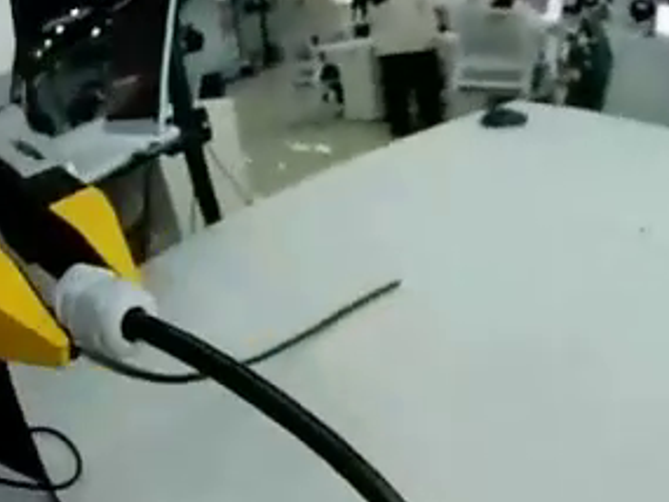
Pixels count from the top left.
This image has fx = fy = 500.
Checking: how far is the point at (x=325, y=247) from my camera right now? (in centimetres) Roughly 57.2 centimetres.
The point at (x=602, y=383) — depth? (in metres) Roughly 0.305 metres.
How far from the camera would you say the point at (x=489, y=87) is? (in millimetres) Roughly 2945 millimetres.
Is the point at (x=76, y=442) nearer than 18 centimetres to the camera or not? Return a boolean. False
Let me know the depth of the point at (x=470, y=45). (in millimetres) Roughly 2923 millimetres.
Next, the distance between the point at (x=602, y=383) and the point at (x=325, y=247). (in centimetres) Roughly 34.6 centimetres.
